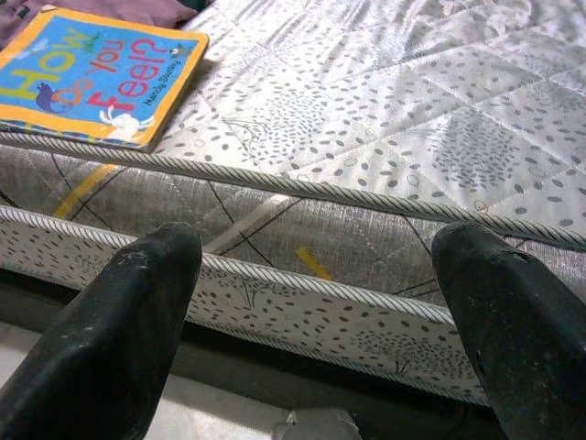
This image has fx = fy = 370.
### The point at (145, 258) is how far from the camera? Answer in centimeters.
It's 7.2 centimeters away.

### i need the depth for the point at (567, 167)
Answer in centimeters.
27.3 centimeters or so.

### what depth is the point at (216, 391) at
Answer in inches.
22.1 inches, roughly.

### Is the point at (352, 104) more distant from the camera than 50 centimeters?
No

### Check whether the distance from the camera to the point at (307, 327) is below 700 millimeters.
Yes

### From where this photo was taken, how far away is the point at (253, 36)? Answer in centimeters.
I'd estimate 45.2 centimeters.

